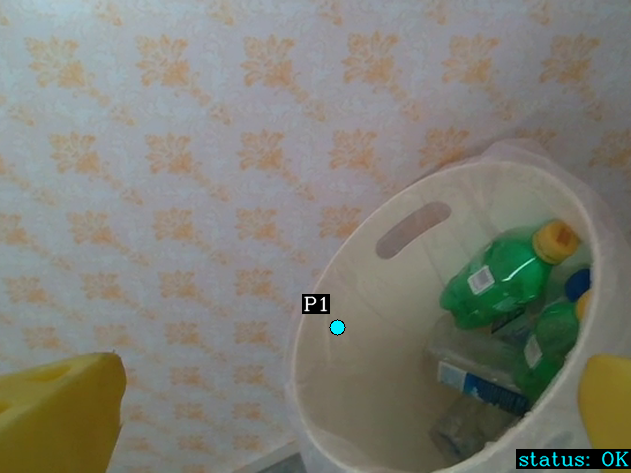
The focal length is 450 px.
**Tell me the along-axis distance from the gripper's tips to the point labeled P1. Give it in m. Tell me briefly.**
0.28 m along the approach axis.

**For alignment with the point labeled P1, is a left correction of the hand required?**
yes

